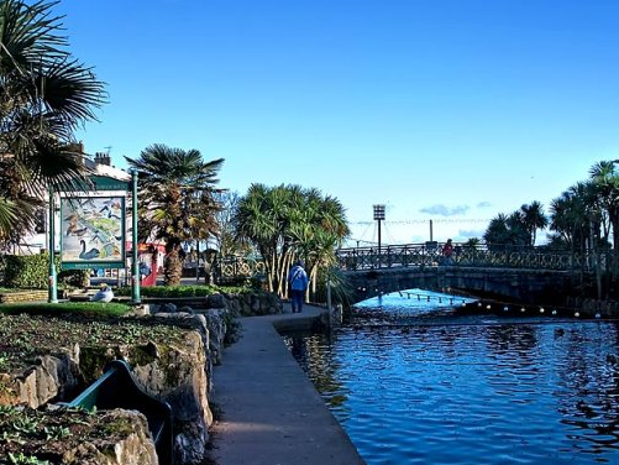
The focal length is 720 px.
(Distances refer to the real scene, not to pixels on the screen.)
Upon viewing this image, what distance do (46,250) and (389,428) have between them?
23899mm

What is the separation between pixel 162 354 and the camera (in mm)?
7636

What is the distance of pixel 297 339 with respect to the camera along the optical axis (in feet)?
75.9

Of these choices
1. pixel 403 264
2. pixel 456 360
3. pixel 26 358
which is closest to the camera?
pixel 26 358

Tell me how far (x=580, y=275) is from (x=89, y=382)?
41.9 m

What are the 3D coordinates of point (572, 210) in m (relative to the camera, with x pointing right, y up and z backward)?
(15.71, 1.25, -44.23)

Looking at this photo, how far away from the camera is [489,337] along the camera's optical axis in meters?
24.5

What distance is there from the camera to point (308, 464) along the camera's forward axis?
7.13m

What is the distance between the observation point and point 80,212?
1765cm

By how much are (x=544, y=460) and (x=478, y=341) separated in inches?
566

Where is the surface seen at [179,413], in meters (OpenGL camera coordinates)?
(-1.33, -1.85, -7.26)

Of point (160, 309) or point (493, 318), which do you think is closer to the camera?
point (160, 309)

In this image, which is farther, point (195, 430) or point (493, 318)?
point (493, 318)

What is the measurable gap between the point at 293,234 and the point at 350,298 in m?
6.83

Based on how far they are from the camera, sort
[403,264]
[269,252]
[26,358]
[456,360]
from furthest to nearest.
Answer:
[403,264] > [269,252] > [456,360] > [26,358]

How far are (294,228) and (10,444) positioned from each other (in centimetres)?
2927

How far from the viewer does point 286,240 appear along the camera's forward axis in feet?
116

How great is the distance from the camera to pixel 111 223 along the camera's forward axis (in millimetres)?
17676

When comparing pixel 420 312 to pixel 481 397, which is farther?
pixel 420 312

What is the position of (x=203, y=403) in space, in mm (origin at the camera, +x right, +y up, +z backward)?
(-1232, -1983, -8241)

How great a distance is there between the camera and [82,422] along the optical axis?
4.19 meters

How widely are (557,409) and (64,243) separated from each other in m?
12.1

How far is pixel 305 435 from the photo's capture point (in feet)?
27.2
